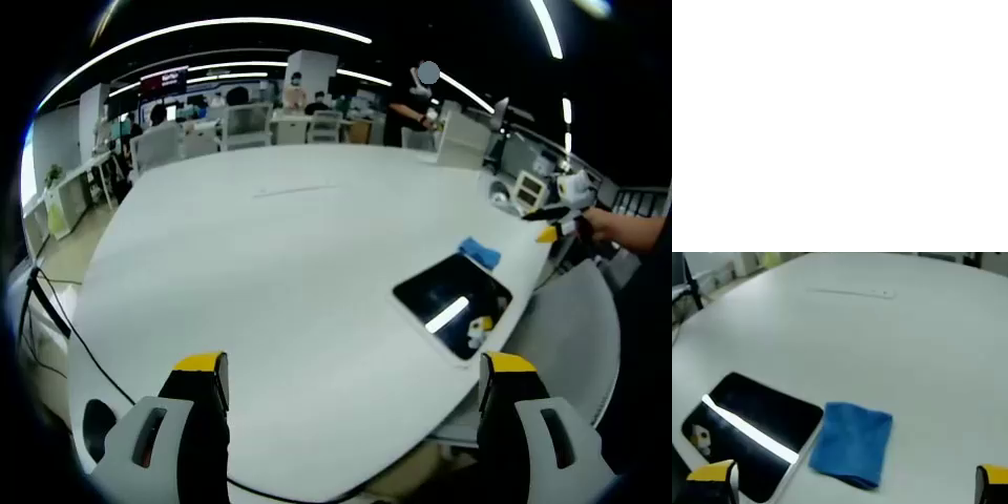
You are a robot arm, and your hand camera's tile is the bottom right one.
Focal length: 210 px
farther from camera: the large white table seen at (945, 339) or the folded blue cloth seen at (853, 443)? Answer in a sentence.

The large white table is deeper.

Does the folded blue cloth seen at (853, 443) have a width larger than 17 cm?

no

